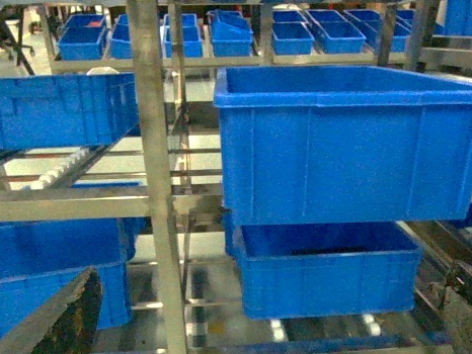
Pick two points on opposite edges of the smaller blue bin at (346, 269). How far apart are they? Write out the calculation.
Actual size ≈ 41.6 cm
Endpoints: (241, 272), (417, 268)
Apparent size = √((417 - 241)² + (272 - 268)²) = 176 px
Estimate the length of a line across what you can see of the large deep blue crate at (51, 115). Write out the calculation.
Actual size ≈ 15.6 cm
Endpoints: (50, 76), (53, 146)
Apparent size = √((53 - 50)² + (146 - 76)²) = 70 px
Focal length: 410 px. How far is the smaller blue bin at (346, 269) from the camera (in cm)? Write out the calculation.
Distance from the camera = focal length × actual size / apparent size = 410 × 41.6 / 176 = 96.9 cm
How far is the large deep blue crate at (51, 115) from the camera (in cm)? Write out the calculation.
Distance from the camera = focal length × actual size / apparent size = 410 × 15.6 / 70 = 91.4 cm
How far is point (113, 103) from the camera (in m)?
0.966
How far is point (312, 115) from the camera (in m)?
0.473
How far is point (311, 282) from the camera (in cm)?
95.5
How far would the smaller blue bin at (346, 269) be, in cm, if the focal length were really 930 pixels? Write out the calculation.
Distance from the camera = focal length × actual size / apparent size = 930 × 41.6 / 176 = 219.8 cm
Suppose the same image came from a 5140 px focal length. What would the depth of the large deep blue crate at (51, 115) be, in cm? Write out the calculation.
Distance from the camera = focal length × actual size / apparent size = 5140 × 15.6 / 70 = 1145.5 cm
